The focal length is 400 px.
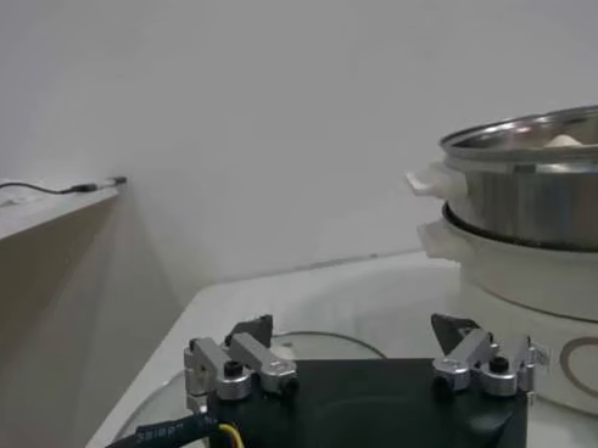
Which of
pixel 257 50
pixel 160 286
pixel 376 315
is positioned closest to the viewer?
pixel 376 315

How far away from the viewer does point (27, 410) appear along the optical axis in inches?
34.04

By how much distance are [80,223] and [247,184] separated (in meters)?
0.312

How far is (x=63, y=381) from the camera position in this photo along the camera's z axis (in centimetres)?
83.9

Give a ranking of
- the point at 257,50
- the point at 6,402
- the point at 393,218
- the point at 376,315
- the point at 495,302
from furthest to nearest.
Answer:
the point at 6,402 → the point at 393,218 → the point at 257,50 → the point at 376,315 → the point at 495,302

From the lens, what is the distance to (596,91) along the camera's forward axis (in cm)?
61.7

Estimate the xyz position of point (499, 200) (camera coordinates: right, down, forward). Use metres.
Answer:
(0.154, -0.018, 0.294)

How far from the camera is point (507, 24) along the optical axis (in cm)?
60.1

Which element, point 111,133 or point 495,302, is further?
point 111,133

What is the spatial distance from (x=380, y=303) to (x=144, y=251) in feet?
1.463

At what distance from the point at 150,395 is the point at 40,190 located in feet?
1.436

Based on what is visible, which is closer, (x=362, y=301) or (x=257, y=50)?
(x=362, y=301)

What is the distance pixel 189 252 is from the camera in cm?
74.6

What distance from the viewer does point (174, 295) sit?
77.0cm

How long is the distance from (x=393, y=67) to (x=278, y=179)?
10.40 inches

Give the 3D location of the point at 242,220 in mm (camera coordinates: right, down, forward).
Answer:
(-98, -5, 722)

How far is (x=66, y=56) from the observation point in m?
0.674

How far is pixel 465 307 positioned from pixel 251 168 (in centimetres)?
43.8

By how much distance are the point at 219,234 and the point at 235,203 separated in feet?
0.210

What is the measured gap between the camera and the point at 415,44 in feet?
2.039

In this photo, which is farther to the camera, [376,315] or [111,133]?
[111,133]

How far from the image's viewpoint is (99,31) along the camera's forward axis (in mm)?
659

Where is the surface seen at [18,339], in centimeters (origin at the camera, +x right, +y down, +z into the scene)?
(-54.4, 22.4, 81.9)
